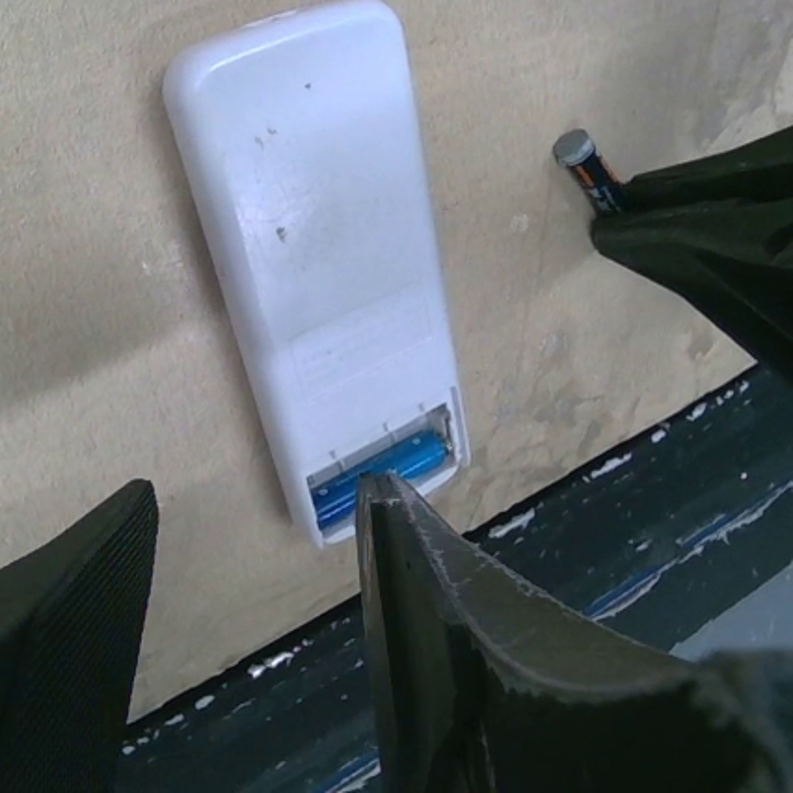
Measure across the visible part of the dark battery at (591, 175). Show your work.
Physical size ≈ 2.8 cm
Edges: (564, 134), (615, 212)
Size in pixels = √((615 − 564)² + (212 − 134)²) = 93 px
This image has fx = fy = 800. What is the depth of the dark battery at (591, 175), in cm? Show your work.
Distance = focal length × physical size / size in pixels = 800 × 2.8 / 93 = 24.1 cm
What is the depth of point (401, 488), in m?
0.14
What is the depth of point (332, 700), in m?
0.26
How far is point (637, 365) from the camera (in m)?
0.28
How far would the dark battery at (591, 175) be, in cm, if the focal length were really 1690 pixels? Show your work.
Distance = focal length × physical size / size in pixels = 1690 × 2.8 / 93 = 50.9 cm
